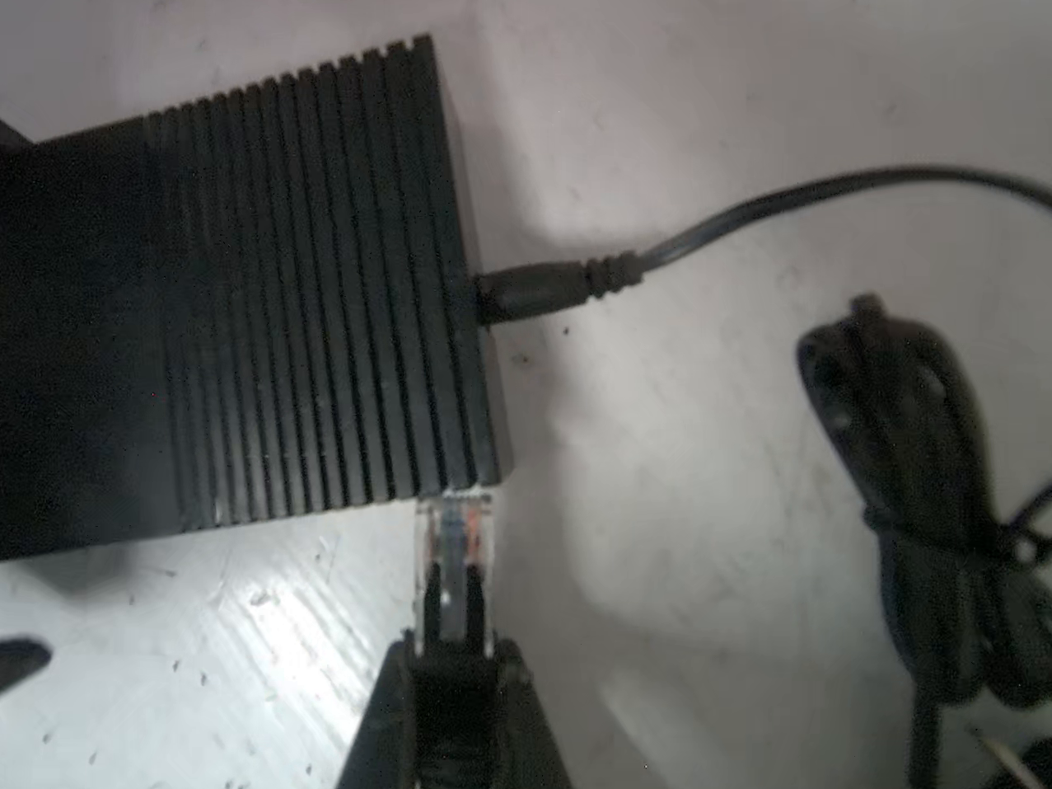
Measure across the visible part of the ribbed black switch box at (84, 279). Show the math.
Actual size ≈ 6.6 cm
Opposite edges: (62, 138), (125, 541)
Apparent size = sqrt((125 - 62)^2 + (541 - 138)^2) = 408 px
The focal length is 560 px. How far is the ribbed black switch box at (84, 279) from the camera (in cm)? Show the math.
Depth = focal length * actual size / apparent size = 560 * 6.6 / 408 = 9.1 cm
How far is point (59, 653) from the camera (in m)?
0.114
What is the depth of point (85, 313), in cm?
9.3
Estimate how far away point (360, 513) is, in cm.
10.8
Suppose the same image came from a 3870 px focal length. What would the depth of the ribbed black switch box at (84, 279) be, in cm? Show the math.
Depth = focal length * actual size / apparent size = 3870 * 6.6 / 408 = 62.6 cm
